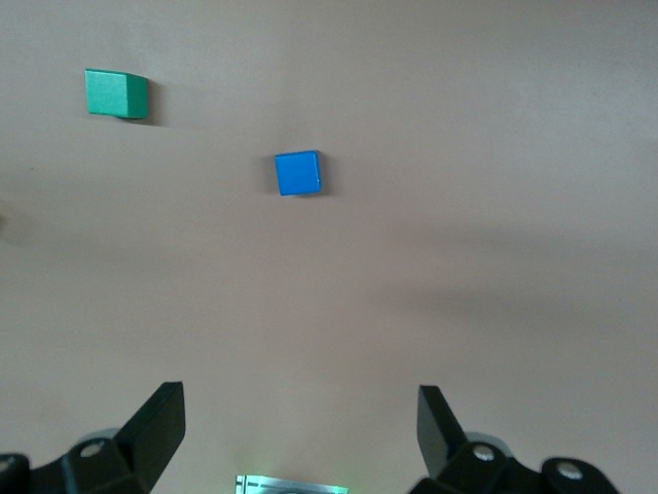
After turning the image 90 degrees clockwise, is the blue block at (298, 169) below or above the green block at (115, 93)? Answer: below
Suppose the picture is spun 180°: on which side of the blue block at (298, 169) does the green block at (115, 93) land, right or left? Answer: right
